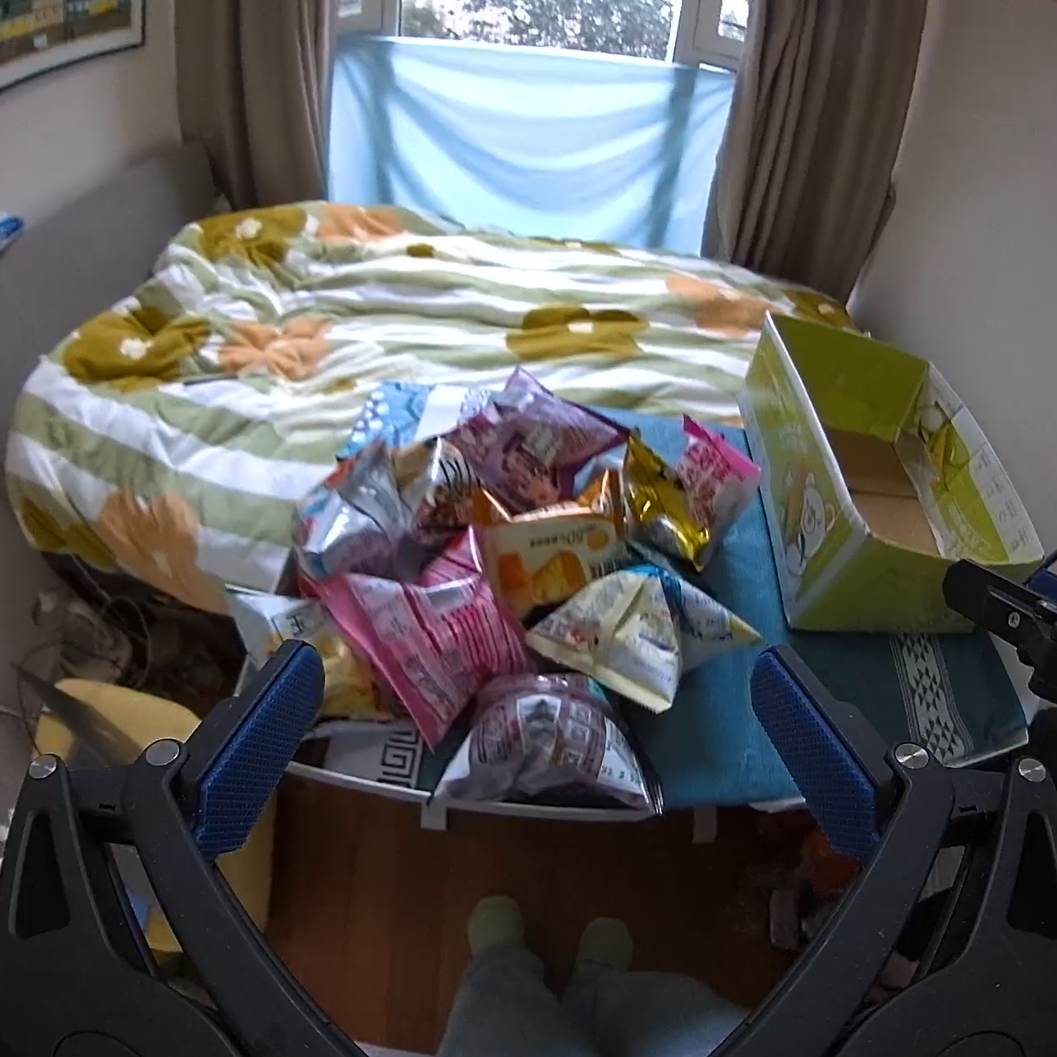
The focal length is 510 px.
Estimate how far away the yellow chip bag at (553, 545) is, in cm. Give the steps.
True size ≈ 9.5 cm
Edges: (486, 556), (621, 535)
Apparent size = √((621 − 486)² + (556 − 535)²) = 137 px
Distance = focal length × true size / apparent size = 510 × 9.5 / 137 = 35.4 cm
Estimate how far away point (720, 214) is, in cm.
119.7
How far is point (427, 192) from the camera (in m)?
1.301
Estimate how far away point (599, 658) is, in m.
0.290
